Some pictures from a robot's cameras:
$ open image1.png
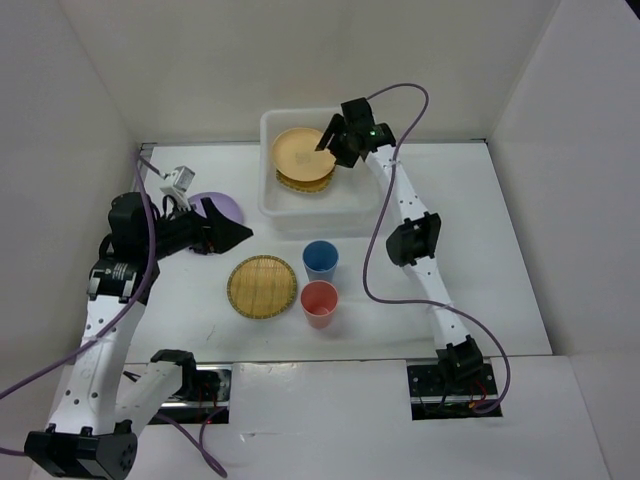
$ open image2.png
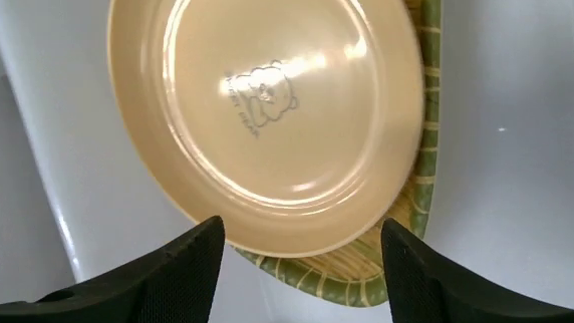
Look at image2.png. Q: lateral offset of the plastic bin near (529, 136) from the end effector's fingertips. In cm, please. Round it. 11 cm to the right
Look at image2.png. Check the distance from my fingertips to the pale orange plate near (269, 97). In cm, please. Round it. about 11 cm
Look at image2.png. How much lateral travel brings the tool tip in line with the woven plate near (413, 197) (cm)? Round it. 5 cm to the right
